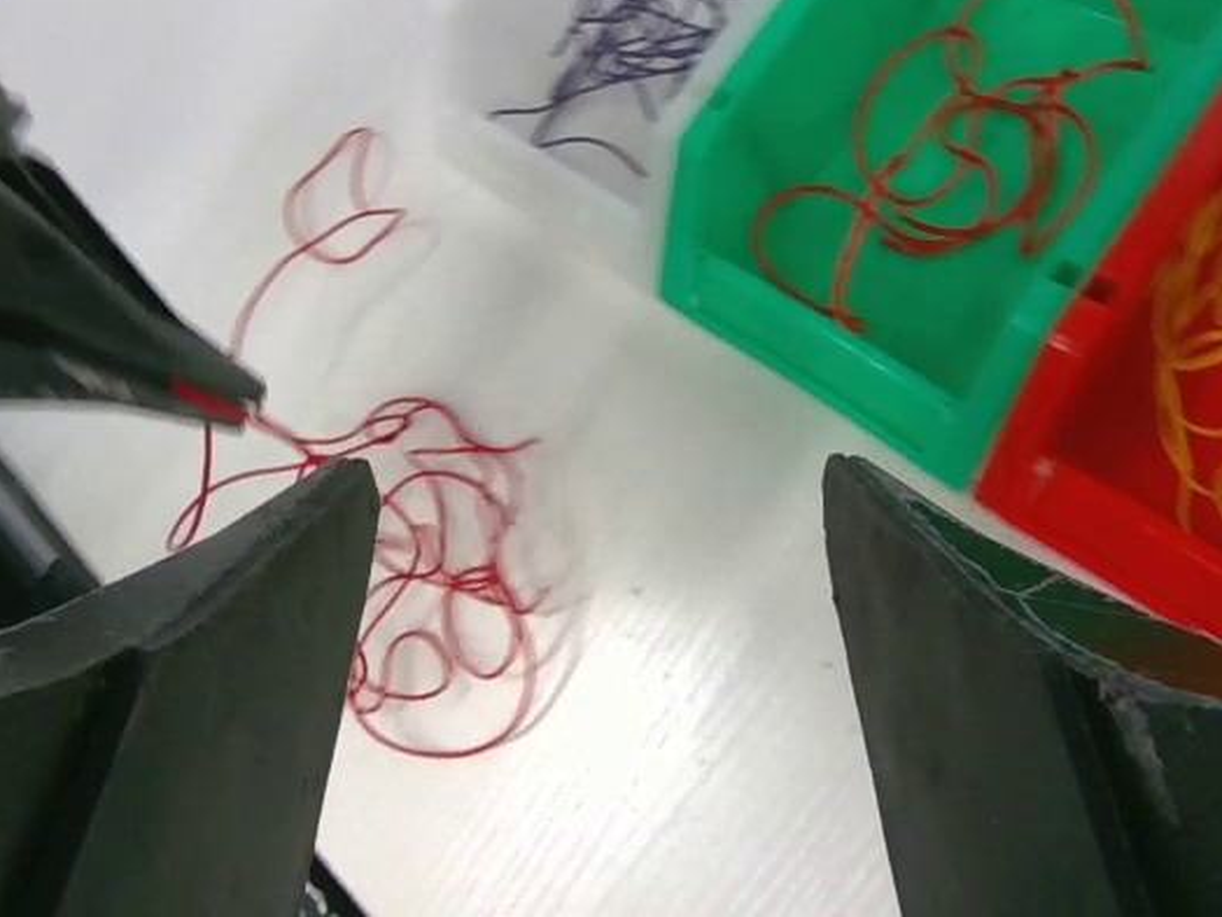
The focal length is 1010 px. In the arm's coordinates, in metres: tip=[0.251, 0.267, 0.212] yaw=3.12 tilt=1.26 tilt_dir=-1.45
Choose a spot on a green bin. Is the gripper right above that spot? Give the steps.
Green bin: pixel (801, 327)
Going straight down, the gripper lands at: (838, 605)
Gap right in the picture ≈ 0.002 m
Gap up in the picture ≈ 0.079 m
Picture right, in the arm's axes = (cos(yaw), sin(yaw)) = (cos(3.12), sin(3.12)) = (-1.000, 0.022)
Picture up, in the arm's axes = (-sin(yaw), cos(yaw)) = (-0.022, -1.000)
Move = gap right × picture right + gap up × picture up = 0.002 × (-1.000, 0.022) + 0.079 × (-0.022, -1.000) = (-0.004, -0.079) m
New position = tip + move = (0.251, 0.267) + (-0.004, -0.079) = (0.247, 0.188) m
Distance to move = √((-0.004)² + (-0.079)²) = 0.079 m
Lined up (within 0.02 m)? 0.079 ≥ 0.02, so no
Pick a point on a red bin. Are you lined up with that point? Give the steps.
Red bin: pixel (1113, 498)
Going straight down, the gripper lands at: (838, 605)
Gap right in the picture ≈ 0.082 m
Gap up in the picture ≈ 0.021 m
Picture right, in the arm's axes = (cos(yaw), sin(yaw)) = (cos(3.12), sin(3.12)) = (-1.000, 0.022)
Picture up, in the arm's axes = (-sin(yaw), cos(yaw)) = (-0.022, -1.000)
Move = gap right × picture right + gap up × picture up = 0.082 × (-1.000, 0.022) + 0.021 × (-0.022, -1.000) = (-0.082, -0.019) m
New position = tip + move = (0.251, 0.267) + (-0.082, -0.019) = (0.169, 0.248) m
Distance to move = √((-0.082)² + (-0.019)²) = 0.084 m
Lined up (within 0.02 m)? 0.084 ≥ 0.02, so no
